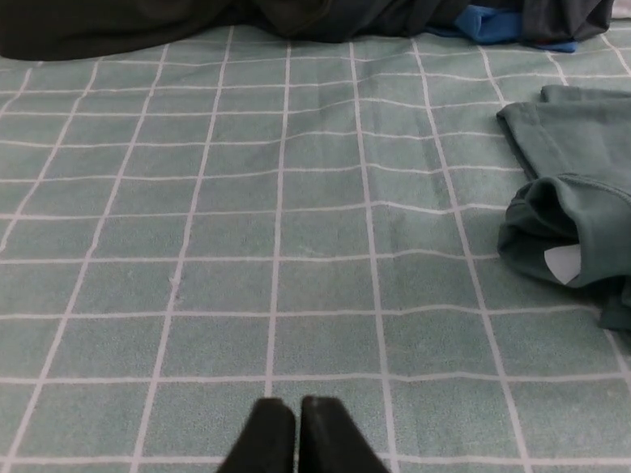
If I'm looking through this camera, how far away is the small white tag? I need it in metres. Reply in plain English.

The small white tag sits about 0.295 metres away.

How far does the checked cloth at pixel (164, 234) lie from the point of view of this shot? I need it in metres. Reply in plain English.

Roughly 0.376 metres from the viewpoint.

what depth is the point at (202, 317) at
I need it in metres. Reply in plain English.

Estimated at 0.325 metres.

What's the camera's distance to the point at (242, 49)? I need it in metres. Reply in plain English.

Its depth is about 0.564 metres.

